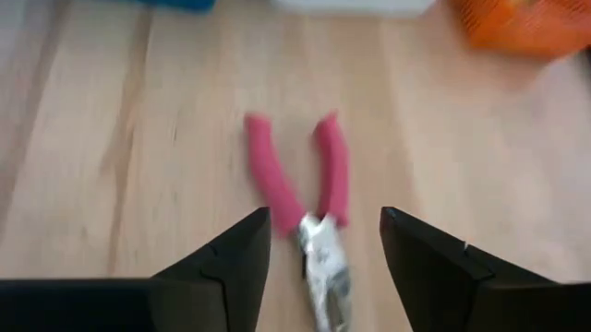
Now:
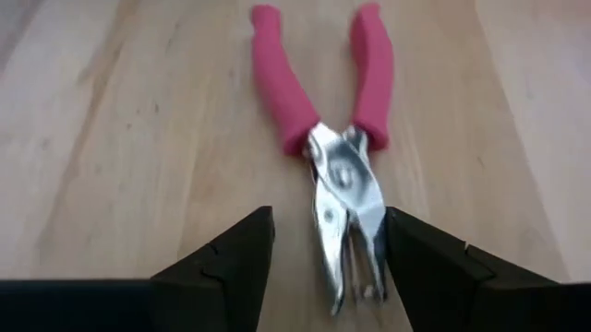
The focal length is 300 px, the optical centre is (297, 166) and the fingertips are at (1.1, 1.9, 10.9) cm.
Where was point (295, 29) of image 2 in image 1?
[275, 125]
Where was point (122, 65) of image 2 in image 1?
[138, 153]
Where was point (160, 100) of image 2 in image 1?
[177, 189]
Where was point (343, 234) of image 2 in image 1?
[325, 291]
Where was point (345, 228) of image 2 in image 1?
[326, 287]
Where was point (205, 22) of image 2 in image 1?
[203, 116]
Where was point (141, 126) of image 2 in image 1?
[166, 212]
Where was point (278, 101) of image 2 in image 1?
[272, 197]
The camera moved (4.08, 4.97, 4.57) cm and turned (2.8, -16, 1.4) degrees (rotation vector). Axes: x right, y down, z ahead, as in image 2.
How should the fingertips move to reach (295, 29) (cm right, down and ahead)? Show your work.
Same point in image 1: (275, 125)
Lens distortion: small
Corrected for the turn = (275, 125) rotated by (-2.8, 16, -1.4) degrees = (359, 139)
Disparity in y = 139 - 29 = 110 px
Pixels from centre = 139 - 166 = -27 px
Depth = (focal length * move down - pixels from centre * move ahead) / disparity = (300 * 4.97 - (-27) * 4.57) / 110 = (1491 - (-123.39)) / 110 = 1614.39 / 110 = 14.7 cm
Right of the camera = (x - centre x) * depth / focal length = (295 - 297) * 14.7 / 300 = -0.1 cm
Down from the camera = (y - centre y) * depth / focal length = (29 - 166) * 14.7 / 300 = -6.7 cm
Offset = (right, down, depth) - fingertips = (-0.1, -6.7, 14.7) - (1.1, 1.9, 10.9) = (-1.2, -8.6, 3.8) cm
Between the fingers? no
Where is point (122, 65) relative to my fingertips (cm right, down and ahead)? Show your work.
Same point in image 1: (138, 153)
Lens distortion: small
Corrected for the turn = (138, 153) rotated by (-2.8, 16, -1.4) degrees = (234, 171)
Disparity in x = 234 - 122 = 112 px
Pixels from centre = 234 - 297 = -63 px
Depth = (focal length * move right - pixels from centre * move ahead) / disparity = (300 * 4.08 - (-63) * 4.57) / 112 = (1224 - (-287.91)) / 112 = 1511.91 / 112 = 13.5 cm
Right of the camera = (x - centre x) * depth / focal length = (122 - 297) * 13.5 / 300 = -7.9 cm
Down from the camera = (y - centre y) * depth / focal length = (65 - 166) * 13.5 / 300 = -4.5 cm
Offset = (right, down, depth) - fingertips = (-7.9, -4.5, 13.5) - (1.1, 1.9, 10.9) = (-9.0, -6.4, 2.6) cm
Between the fingers? no
